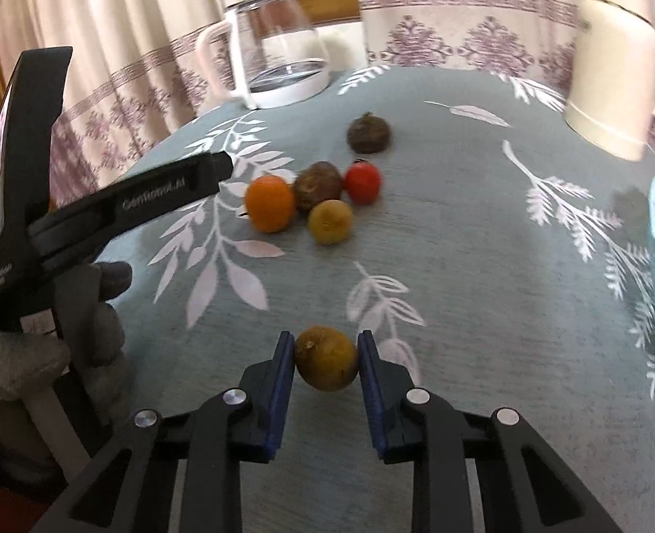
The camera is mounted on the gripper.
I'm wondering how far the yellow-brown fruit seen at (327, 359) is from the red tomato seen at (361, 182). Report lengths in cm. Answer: Around 13.2 cm
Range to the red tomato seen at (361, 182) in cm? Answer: Around 19.9 cm
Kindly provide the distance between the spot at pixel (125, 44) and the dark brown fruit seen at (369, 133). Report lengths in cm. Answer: Around 81.3 cm
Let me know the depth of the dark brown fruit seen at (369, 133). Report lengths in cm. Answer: Around 24.5 cm
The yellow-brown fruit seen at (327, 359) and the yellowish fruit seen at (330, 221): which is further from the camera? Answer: The yellowish fruit
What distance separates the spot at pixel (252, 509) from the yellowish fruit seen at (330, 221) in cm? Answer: Around 16.1 cm
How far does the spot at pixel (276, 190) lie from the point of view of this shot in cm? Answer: Around 19.1 cm
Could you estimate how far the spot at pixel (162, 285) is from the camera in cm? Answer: Around 19.5 cm
